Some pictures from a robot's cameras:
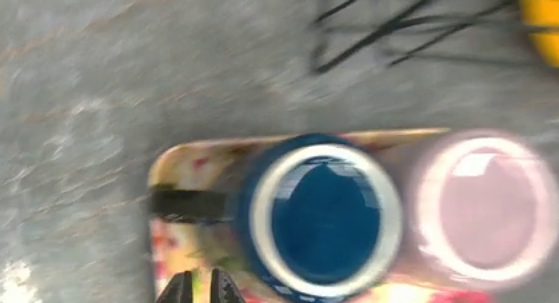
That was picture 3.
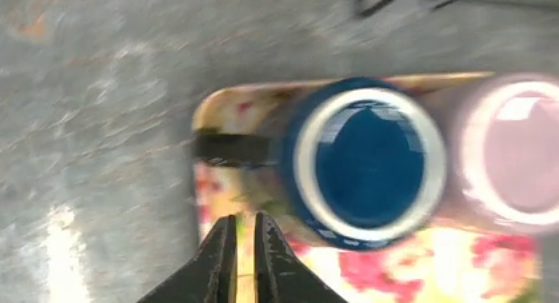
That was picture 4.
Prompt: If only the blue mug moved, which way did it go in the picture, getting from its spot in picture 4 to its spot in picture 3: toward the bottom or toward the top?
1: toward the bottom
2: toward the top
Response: 1

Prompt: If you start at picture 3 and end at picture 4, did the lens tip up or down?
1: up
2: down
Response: 2

